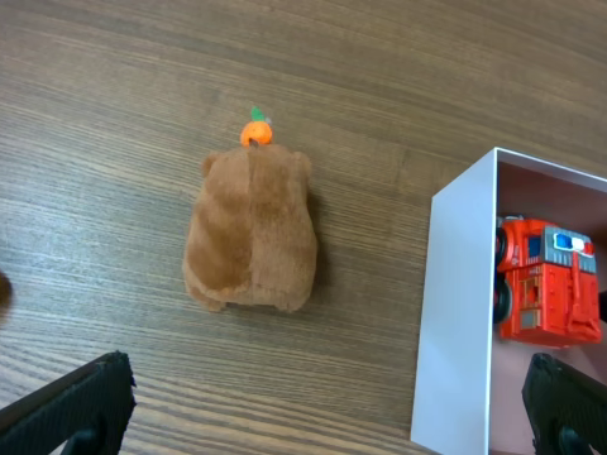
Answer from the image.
Is it true that the red robot toy is anywhere but the left half of the image? yes
From this camera angle, which side of the brown plush should you search to find the red robot toy: right or left? right
